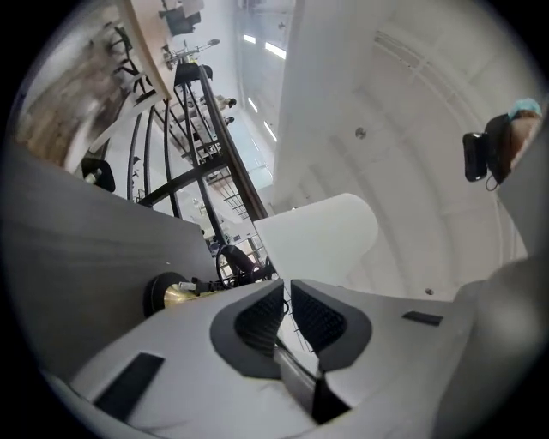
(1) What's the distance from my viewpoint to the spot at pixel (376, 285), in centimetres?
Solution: 343.8 cm
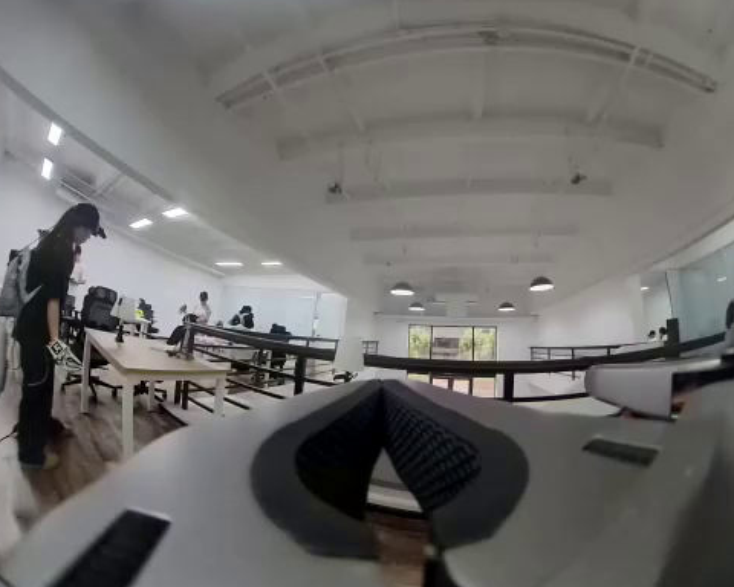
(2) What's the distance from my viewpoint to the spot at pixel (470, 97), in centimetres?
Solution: 176.5 cm
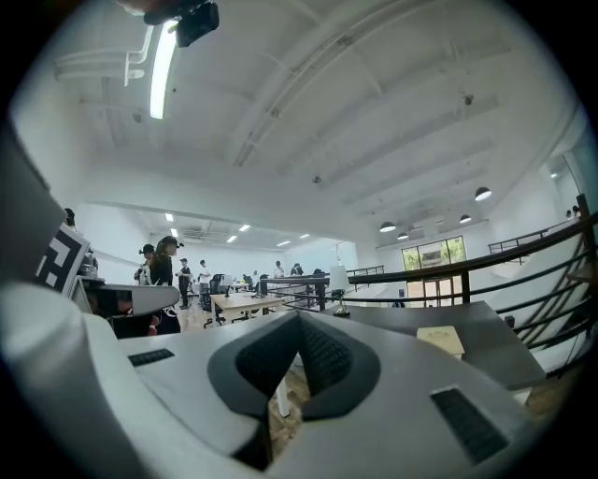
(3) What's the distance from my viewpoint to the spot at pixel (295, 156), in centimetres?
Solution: 276.5 cm
